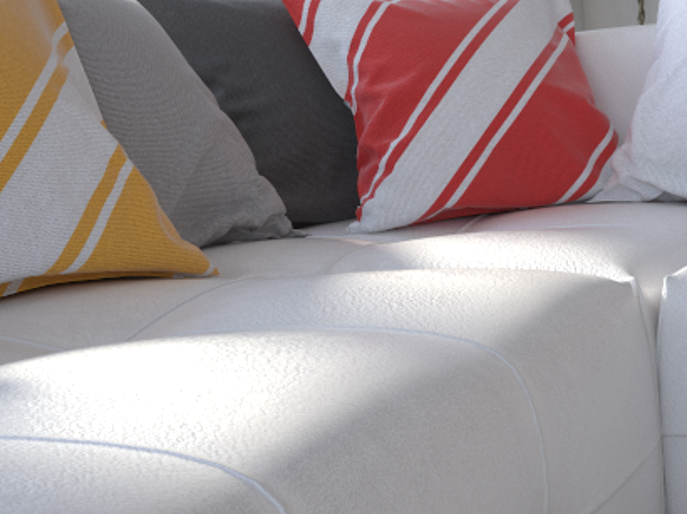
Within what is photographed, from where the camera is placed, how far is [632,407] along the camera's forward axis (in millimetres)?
1471

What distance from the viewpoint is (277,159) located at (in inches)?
92.0

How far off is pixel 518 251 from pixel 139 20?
666 millimetres

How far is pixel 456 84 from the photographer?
2.27 m

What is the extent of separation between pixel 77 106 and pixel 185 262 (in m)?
0.21

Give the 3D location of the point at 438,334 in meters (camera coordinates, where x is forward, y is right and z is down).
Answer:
(1.24, 0.08, 0.06)

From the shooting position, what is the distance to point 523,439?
1.18 m

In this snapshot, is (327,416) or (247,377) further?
(247,377)

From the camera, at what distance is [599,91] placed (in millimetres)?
2506

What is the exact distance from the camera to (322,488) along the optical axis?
0.89m

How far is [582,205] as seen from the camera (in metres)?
2.28

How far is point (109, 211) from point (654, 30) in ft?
3.99

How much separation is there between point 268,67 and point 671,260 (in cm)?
85

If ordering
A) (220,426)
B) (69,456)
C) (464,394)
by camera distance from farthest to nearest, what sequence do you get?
(464,394) > (220,426) > (69,456)

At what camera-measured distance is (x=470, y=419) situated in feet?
3.59

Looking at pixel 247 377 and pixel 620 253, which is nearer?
pixel 247 377

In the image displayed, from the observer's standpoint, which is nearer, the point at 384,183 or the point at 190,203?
the point at 190,203

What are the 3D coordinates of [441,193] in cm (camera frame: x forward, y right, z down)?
(222, 15, -10)

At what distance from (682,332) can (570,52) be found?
0.95 meters

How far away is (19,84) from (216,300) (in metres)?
0.35

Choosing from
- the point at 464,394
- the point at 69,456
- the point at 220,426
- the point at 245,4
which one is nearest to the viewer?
the point at 69,456

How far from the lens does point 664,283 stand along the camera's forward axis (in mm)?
1602

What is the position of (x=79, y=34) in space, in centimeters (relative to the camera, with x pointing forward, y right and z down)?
(193, -33, -28)
